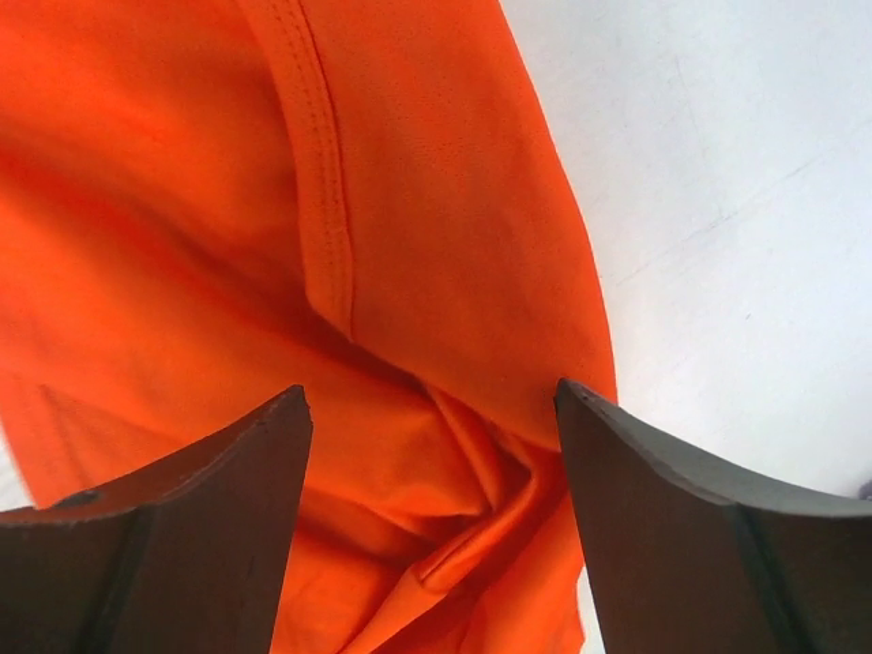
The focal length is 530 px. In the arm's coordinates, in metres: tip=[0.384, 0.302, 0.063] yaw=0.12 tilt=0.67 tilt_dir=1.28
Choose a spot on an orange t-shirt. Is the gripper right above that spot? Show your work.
Orange t-shirt: pixel (177, 177)
Going straight down, the gripper lands at: (406, 364)
Offset right in the image ≈ -0.064 m
Offset up in the image ≈ 0.059 m
Image right, in the arm's axes = (cos(yaw), sin(yaw)) = (cos(0.12), sin(0.12)) = (0.993, 0.120)
Image up, in the arm's axes = (-sin(yaw), cos(yaw)) = (-0.120, 0.993)
Move = offset right × image right + offset up × image up = -0.064 × (0.993, 0.120) + 0.059 × (-0.120, 0.993) = (-0.071, 0.051) m
New position = tip + move = (0.384, 0.302) + (-0.071, 0.051) = (0.313, 0.353) m
Distance to move = √((-0.071)² + 0.051²) = 0.087 m
Lined up (within 0.02 m)? 0.087 ≥ 0.02, so no
